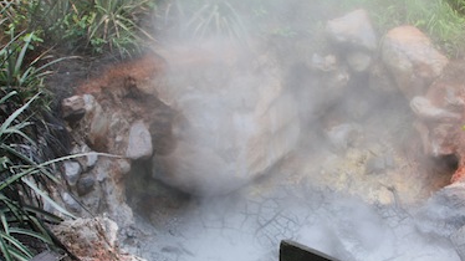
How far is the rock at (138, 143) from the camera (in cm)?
526.6
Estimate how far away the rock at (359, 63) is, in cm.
621.1
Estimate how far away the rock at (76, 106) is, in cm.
471.1
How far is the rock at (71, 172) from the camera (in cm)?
450.8
